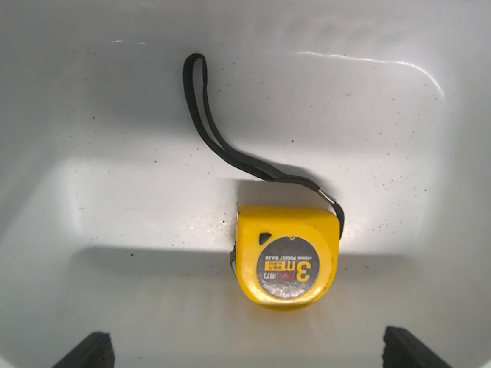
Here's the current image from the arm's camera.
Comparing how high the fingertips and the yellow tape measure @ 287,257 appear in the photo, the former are lower.
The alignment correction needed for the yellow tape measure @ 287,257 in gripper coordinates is 23 millimeters to the right and 21 millimeters down.
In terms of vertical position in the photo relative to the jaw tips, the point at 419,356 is further down.
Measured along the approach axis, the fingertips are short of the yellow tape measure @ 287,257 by 58 millimeters.
